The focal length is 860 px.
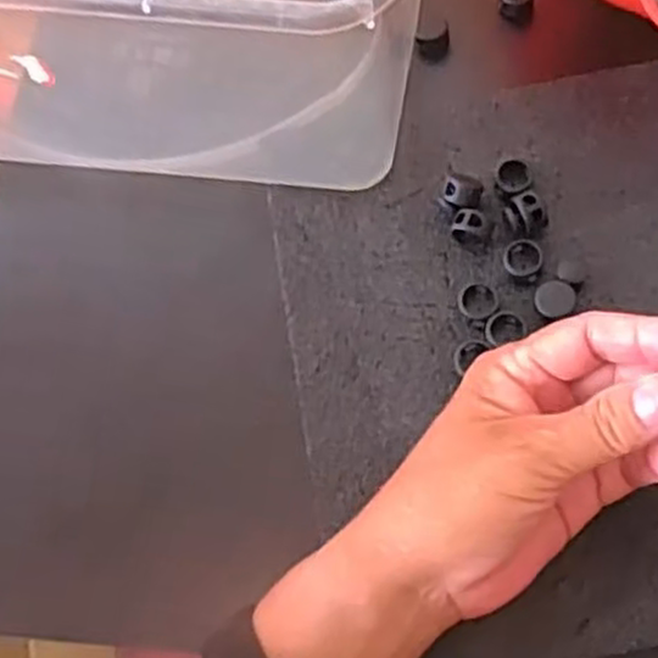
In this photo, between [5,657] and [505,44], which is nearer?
[505,44]

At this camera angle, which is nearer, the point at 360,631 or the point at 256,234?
the point at 360,631

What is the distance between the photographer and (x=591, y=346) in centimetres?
28.4

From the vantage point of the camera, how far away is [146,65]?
1.465ft

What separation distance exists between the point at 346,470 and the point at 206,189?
0.142 metres

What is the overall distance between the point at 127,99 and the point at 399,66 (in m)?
0.134

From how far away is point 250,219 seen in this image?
0.389m

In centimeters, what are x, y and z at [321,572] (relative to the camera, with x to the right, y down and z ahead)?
(-0.2, 8.1, 28.6)

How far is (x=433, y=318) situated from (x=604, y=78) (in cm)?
14.0

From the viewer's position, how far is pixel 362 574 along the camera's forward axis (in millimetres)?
278

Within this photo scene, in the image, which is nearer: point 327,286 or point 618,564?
point 618,564

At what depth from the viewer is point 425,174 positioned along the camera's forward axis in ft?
1.266

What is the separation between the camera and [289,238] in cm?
38.5

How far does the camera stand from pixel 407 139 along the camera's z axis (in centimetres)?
39.3

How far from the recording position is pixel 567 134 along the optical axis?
38.0 centimetres

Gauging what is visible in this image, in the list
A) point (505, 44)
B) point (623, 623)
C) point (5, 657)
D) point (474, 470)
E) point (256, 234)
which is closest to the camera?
point (474, 470)

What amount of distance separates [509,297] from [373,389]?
6.9 centimetres

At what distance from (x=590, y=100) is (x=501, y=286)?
0.100m

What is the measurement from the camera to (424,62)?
0.426m

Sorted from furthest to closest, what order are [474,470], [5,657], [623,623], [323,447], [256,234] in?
[5,657], [256,234], [323,447], [623,623], [474,470]

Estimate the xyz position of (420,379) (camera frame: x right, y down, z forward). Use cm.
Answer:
(3.8, 2.1, 35.3)

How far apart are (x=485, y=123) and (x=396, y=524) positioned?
19.9 centimetres

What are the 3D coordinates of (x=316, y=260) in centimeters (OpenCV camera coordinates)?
(-0.4, -2.9, 37.9)
